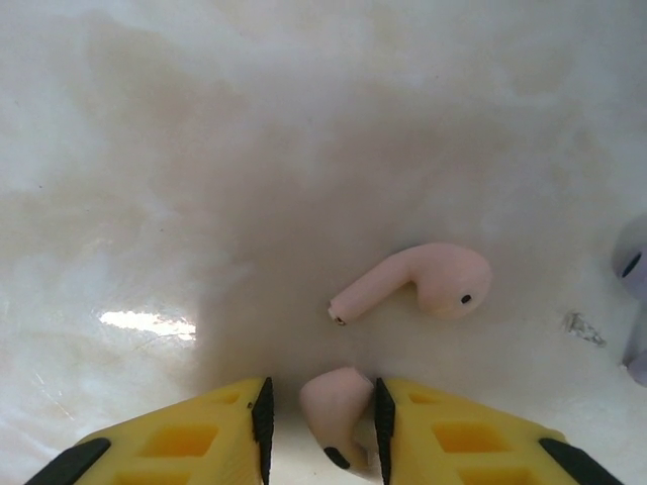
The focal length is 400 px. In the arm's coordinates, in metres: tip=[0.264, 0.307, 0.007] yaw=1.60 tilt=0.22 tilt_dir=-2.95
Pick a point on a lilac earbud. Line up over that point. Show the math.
Lilac earbud: at (635, 258)
Going straight down, the gripper lands at: (326, 396)
Gap right in the image ≈ 0.064 m
Gap up in the image ≈ 0.034 m
Image right, in the arm's axes = (cos(yaw), sin(yaw)) = (cos(1.60), sin(1.60)) = (-0.029, 1.000)
Image up, in the arm's axes = (-sin(yaw), cos(yaw)) = (-1.000, -0.029)
Move = gap right × image right + gap up × image up = 0.064 × (-0.029, 1.000) + 0.034 × (-1.000, -0.029) = (-0.036, 0.063) m
Target = tip + move = (0.264, 0.307) + (-0.036, 0.063) = (0.228, 0.370) m
Length of the move = √((-0.036)² + 0.063²) = 0.073 m
Lined up before the move (within 0.02 m)? 0.073 ≥ 0.02, so no
